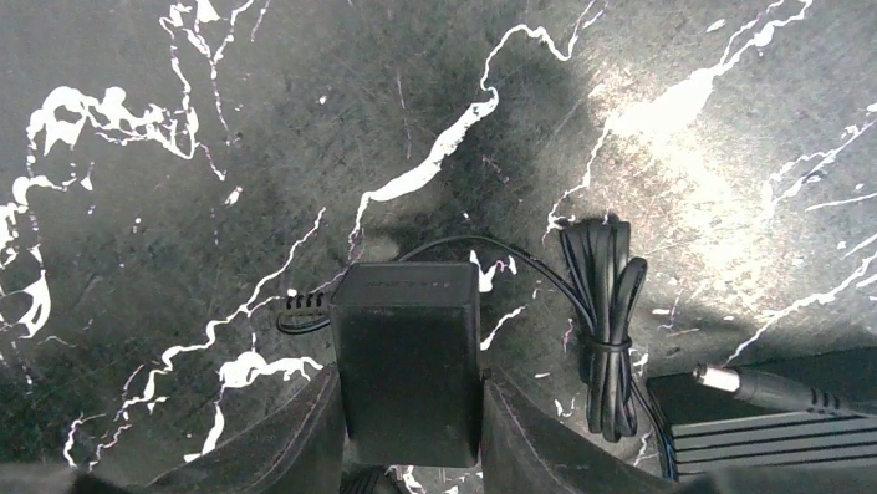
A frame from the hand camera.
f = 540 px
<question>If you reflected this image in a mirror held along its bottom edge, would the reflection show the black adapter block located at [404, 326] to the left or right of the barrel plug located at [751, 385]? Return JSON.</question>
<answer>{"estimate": "left"}</answer>
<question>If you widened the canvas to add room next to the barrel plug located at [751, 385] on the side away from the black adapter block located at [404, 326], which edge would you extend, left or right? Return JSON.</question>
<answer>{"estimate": "right"}</answer>
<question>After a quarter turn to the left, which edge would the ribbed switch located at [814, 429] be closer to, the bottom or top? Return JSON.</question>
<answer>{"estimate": "top"}</answer>
